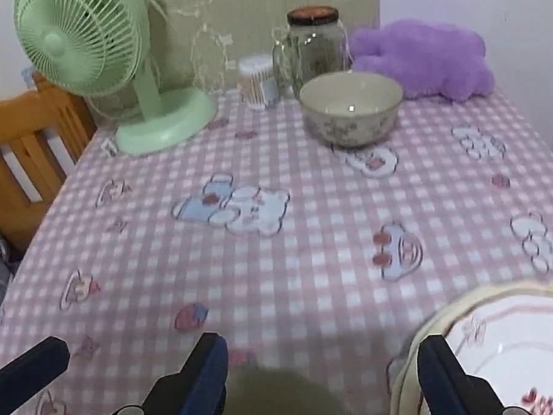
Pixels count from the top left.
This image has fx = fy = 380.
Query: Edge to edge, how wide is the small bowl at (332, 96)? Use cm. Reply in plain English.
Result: Measured across, the small bowl at (332, 96) comes to 10.3 cm.
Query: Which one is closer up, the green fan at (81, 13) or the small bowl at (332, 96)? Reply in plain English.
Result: Depth-wise, of the green fan at (81, 13) and the small bowl at (332, 96), the nearer is the green fan.
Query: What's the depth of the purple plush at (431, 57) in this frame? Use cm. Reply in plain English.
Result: The purple plush at (431, 57) lies at roughly 48.6 cm from the camera.
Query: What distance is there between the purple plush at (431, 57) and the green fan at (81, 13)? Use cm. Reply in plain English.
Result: The vector from the purple plush at (431, 57) to the green fan at (81, 13) has a length of 46.6 cm.
